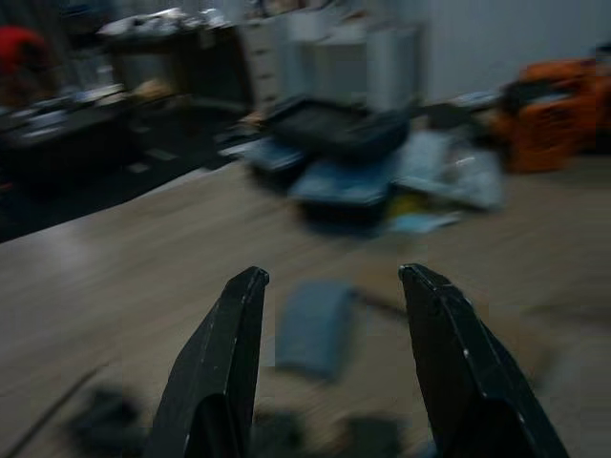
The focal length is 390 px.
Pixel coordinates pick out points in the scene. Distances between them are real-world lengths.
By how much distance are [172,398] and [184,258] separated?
0.340 meters

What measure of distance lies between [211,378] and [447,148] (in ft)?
1.454

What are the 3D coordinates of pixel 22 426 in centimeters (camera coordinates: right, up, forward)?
(-18.8, -12.9, 25.1)

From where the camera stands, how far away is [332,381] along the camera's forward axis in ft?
0.828

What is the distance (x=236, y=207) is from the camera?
463mm

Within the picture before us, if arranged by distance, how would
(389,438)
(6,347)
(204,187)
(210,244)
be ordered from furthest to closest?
1. (204,187)
2. (210,244)
3. (6,347)
4. (389,438)

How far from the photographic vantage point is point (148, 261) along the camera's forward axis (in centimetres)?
39.1

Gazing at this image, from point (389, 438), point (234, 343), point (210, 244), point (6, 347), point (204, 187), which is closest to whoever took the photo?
point (234, 343)

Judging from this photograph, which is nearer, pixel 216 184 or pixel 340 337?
pixel 340 337

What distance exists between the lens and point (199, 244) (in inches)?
16.03

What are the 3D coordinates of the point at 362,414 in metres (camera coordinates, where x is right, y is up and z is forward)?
(0.031, -0.111, 0.231)

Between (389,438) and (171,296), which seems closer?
(389,438)

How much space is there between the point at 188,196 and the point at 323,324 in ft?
1.026

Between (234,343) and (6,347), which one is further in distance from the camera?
(6,347)

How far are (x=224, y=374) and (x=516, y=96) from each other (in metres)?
0.488

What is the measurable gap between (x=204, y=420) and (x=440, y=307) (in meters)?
0.053

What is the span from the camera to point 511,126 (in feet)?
1.466

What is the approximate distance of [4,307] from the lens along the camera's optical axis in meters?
0.357

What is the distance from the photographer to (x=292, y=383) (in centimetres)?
25.4

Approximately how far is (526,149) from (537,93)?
64 mm

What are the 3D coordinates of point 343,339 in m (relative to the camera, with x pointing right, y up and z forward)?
(0.023, -0.080, 0.281)

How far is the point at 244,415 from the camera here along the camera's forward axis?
7.4cm

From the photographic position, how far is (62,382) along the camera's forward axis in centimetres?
27.6
